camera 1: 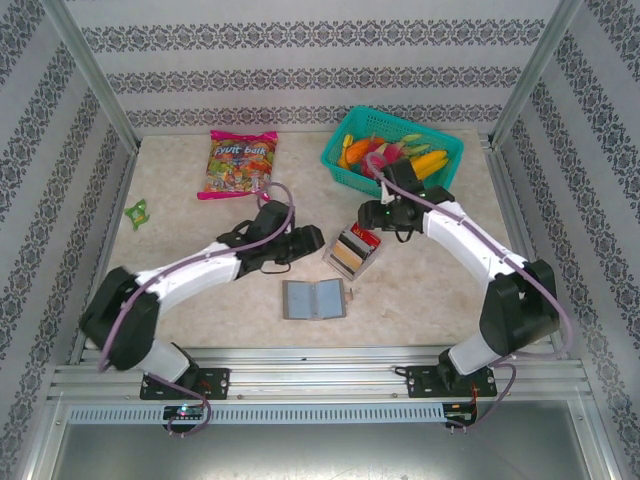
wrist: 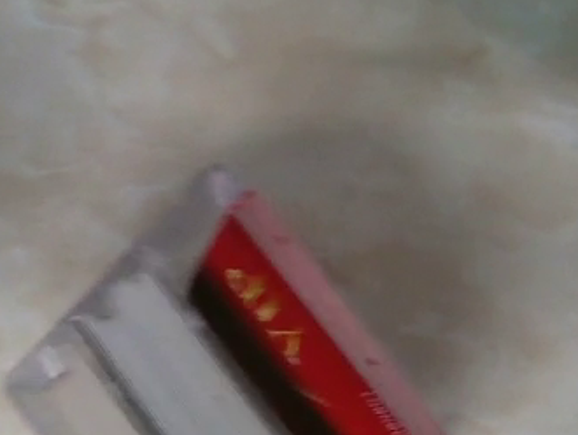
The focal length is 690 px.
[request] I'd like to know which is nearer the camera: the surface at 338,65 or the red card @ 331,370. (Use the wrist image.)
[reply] Between the surface at 338,65 and the red card @ 331,370, the one closer to the camera is the red card @ 331,370.
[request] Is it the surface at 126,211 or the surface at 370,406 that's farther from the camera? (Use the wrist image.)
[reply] Of the surface at 126,211 and the surface at 370,406, the one with the larger depth is the surface at 126,211.
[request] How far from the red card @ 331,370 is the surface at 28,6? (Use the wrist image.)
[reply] The real-world distance between the surface at 28,6 and the red card @ 331,370 is approximately 18.8 cm.
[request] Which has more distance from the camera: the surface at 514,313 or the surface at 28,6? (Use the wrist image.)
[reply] Of the surface at 28,6 and the surface at 514,313, the more distant from the viewpoint is the surface at 28,6.
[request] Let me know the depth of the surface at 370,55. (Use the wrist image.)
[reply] Seen from the camera, the surface at 370,55 lies at a depth of 22.8 cm.
